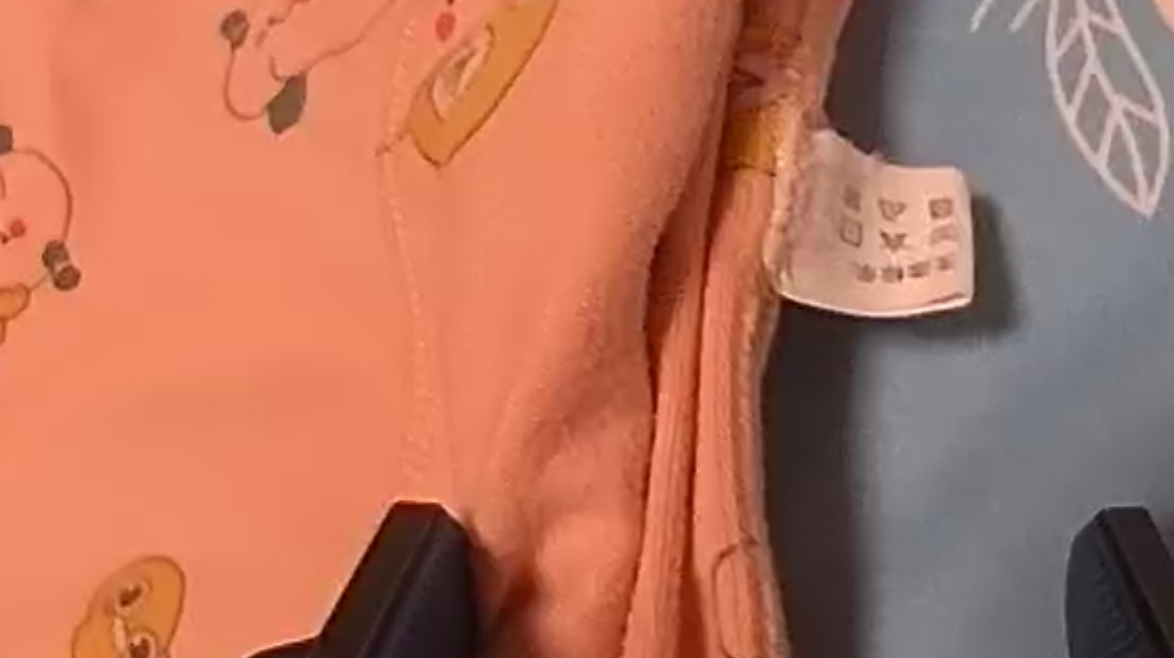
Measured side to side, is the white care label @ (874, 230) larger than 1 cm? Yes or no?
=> yes
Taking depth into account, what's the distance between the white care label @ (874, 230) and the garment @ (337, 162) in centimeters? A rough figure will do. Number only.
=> 7
